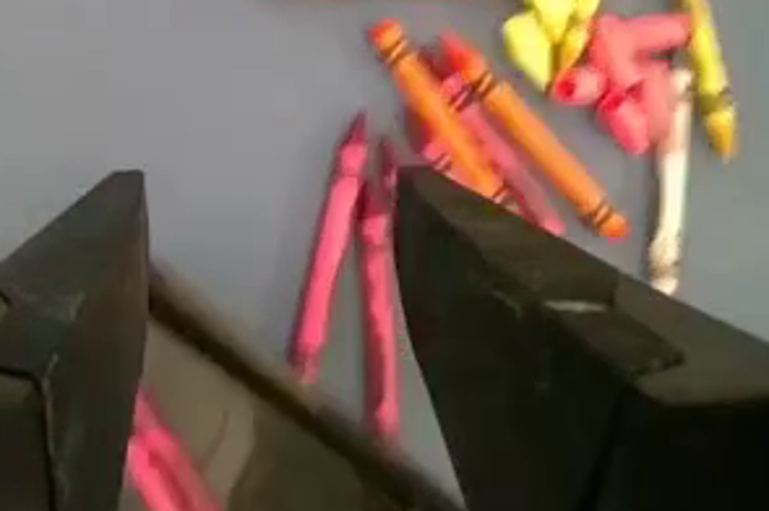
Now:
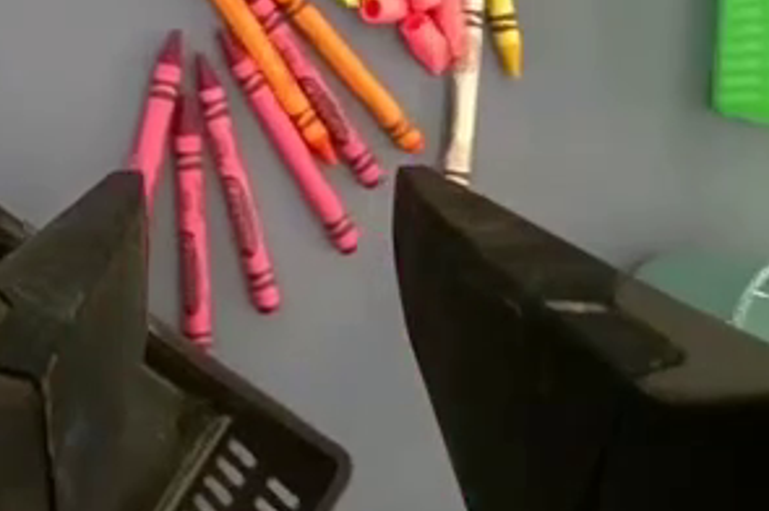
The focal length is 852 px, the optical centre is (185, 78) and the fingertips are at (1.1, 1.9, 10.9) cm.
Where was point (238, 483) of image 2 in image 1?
out of view
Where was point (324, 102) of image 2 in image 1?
[516, 186]
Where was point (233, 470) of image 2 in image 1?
out of view
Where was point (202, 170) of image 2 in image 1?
[385, 254]
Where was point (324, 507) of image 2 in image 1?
out of view
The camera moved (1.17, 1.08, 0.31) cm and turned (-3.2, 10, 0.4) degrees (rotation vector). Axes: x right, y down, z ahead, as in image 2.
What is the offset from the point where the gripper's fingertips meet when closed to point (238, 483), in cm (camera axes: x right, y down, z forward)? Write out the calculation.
Same point in image 1: out of view, so can't triangulate
Estimated depth ≈ 26.6 cm
Right of the camera ≈ 1.7 cm
Down from the camera ≈ 12.8 cm
Offset = (right, down, depth) − fingertips = (1.7, 12.8, 26.6) − (1.1, 1.9, 10.9) = (0.6, 10.9, 15.7) cm
If I closed now, would that point be between the fingertips? no
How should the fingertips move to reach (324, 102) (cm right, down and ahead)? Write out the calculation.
Same point in image 1: (516, 186)
Lens distortion: small
Corrected for the turn = (516, 186) rotated by (3.2, -10, -0.4) degrees = (353, 132)
Shift in y = 132 − 102 = 30 px
Pixels from centre = 132 − 78 = 54 px
Depth = (focal length × move down − pixels from centre × move ahead) / shift = (852 × 1.08 − 54 × 0.31) / 30 = (920.16 − 16.74) / 30 = 903.42 / 30 = 30.1 cm
Right of the camera = (x − centre x) × depth / focal length = (324 − 185) × 30.1 / 852 = 4.9 cm
Down from the camera = (y − centre y) × depth / focal length = (102 − 78) × 30.1 / 852 = 0.8 cm
Offset = (right, down, depth) − fingertips = (4.9, 0.8, 30.1) − (1.1, 1.9, 10.9) = (3.8, -1.1, 19.2) cm
If I closed now, would that point be between the fingertips? no
